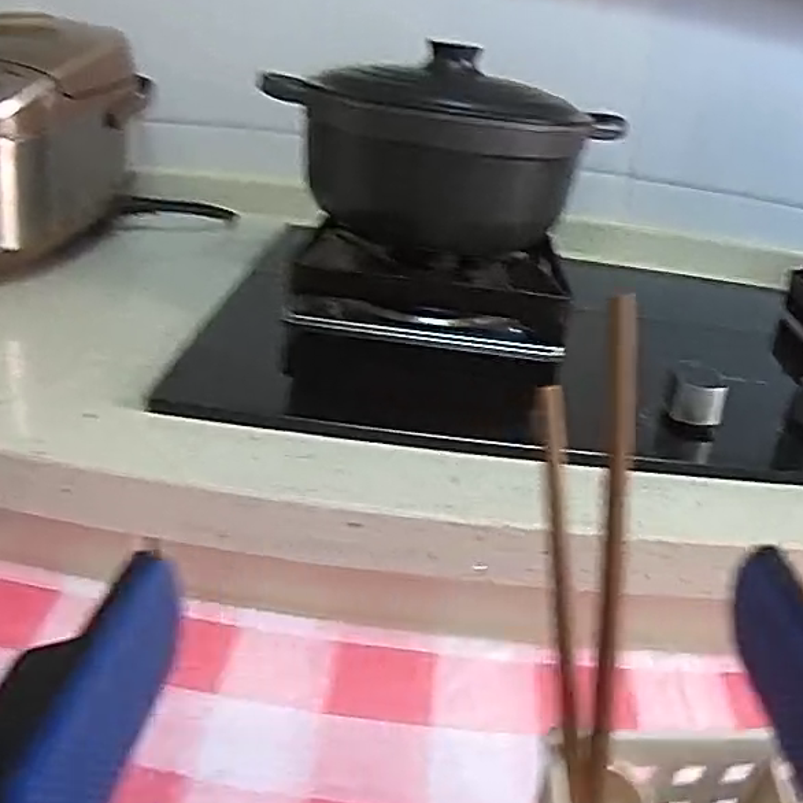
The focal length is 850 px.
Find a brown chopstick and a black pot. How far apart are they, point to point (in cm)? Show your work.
Brown chopstick: pixel (609, 607), depth ~ 20.5 cm
Black pot: pixel (441, 156), depth ~ 58.6 cm
Gap across the image ~ 20.4 cm
Depth gap = 58.6 - 20.5 = 38.1 cm
Straight-line distance = sqrt(gap across the image**2 + depth gap**2) = sqrt(20.4**2 + 38.1**2) = 43.2 cm
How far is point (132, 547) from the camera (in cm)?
45.6
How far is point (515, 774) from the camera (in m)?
0.379
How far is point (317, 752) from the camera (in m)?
0.377
